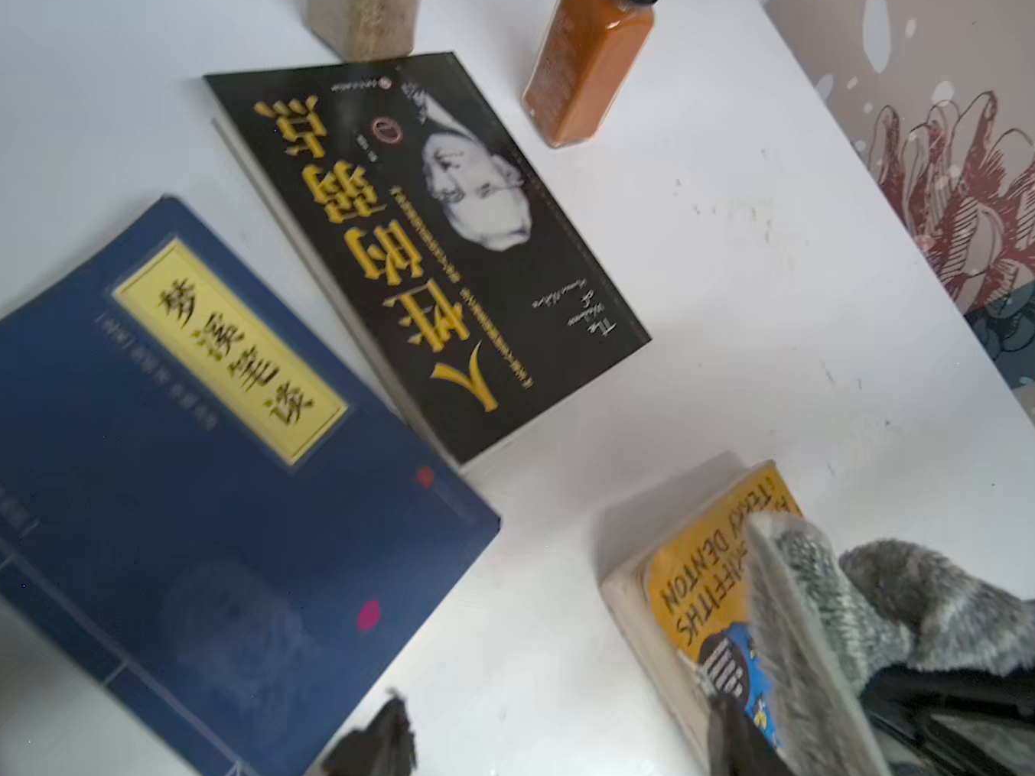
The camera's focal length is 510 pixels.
1. To slide the blue book seen at (140, 449) toward the black book seen at (482, 306), which way do I push it, right or left, from the camera's view?
Right
2. If the robot visits the blue book seen at (140, 449) first and then the black book seen at (482, 306), which way does it travel between them, right or left?
Right
3. After turning the picture upside down, would the blue book seen at (140, 449) end up nearer the bottom edge than the black book seen at (482, 306)?
No
